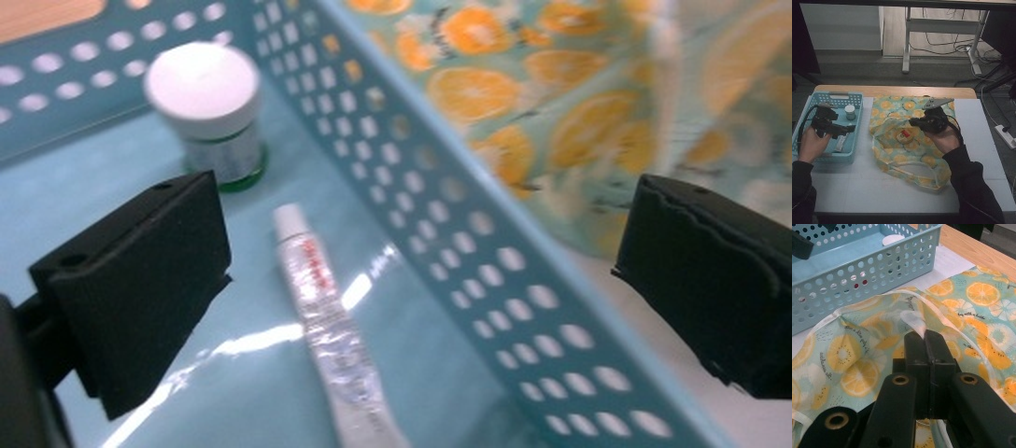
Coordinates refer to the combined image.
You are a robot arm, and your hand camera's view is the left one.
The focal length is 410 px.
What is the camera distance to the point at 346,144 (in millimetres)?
185

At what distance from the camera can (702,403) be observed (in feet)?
0.627

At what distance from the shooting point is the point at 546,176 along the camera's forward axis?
7.62 inches

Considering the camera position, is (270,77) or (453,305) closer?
(453,305)

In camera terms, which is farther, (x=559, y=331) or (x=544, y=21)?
(x=544, y=21)

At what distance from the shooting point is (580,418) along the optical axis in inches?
5.50

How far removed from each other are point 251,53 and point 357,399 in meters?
0.188

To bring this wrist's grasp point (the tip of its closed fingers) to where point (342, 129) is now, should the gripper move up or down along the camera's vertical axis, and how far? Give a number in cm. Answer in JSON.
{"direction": "up", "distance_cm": 3.8}

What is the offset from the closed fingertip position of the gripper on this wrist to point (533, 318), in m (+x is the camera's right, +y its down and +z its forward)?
(0.041, 0.036, 0.027)

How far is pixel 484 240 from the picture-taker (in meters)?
0.136

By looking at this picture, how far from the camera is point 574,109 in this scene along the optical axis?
178mm

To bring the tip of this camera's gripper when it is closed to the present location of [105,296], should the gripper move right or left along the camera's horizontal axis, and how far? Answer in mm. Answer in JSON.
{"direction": "left", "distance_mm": 46}

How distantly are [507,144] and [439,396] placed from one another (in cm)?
11.5

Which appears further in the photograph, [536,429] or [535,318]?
[536,429]

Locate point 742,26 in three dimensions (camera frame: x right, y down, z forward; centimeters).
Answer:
(13.0, -7.4, 15.1)

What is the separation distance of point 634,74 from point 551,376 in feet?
0.400

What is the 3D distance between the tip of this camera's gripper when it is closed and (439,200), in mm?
41

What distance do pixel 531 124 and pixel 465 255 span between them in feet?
0.251

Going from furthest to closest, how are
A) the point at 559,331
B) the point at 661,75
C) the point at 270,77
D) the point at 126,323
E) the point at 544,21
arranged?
the point at 544,21, the point at 270,77, the point at 661,75, the point at 559,331, the point at 126,323

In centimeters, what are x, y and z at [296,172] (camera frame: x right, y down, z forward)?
(-5.1, -2.6, 20.6)

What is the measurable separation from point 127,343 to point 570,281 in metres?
0.105

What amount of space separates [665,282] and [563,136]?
120 millimetres

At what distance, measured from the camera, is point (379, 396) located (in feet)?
0.498

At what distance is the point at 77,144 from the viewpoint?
0.640 feet

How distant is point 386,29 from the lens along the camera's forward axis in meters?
0.254

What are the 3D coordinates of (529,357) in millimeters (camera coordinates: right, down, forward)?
(49, 49, 147)

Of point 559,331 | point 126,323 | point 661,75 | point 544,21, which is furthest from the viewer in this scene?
point 544,21
